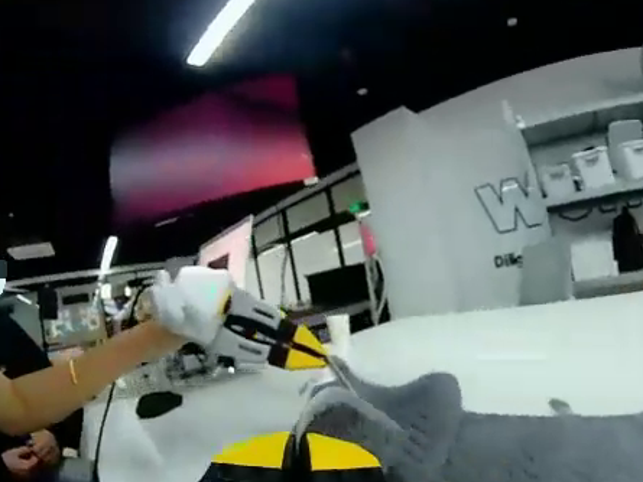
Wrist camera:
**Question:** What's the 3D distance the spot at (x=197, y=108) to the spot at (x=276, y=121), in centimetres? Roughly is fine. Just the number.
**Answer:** 26

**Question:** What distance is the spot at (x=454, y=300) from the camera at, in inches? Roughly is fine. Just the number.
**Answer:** 100

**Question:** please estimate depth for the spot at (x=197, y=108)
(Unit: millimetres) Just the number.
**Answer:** 799

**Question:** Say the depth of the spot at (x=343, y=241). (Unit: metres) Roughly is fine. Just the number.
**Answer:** 3.99

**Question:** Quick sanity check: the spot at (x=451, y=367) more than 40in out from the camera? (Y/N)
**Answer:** N

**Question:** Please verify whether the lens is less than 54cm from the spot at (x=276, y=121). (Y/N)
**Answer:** N

